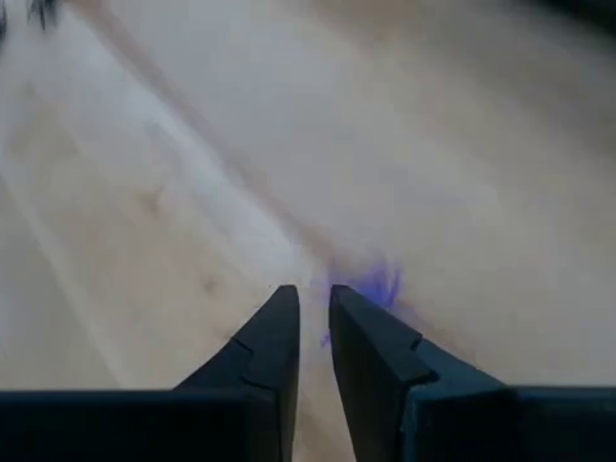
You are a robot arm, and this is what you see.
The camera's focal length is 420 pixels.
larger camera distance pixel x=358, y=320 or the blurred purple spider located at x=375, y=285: The blurred purple spider located at x=375, y=285
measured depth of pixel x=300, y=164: 0.145 m
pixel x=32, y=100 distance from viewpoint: 0.209 m
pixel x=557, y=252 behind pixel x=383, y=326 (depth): 0.031 m
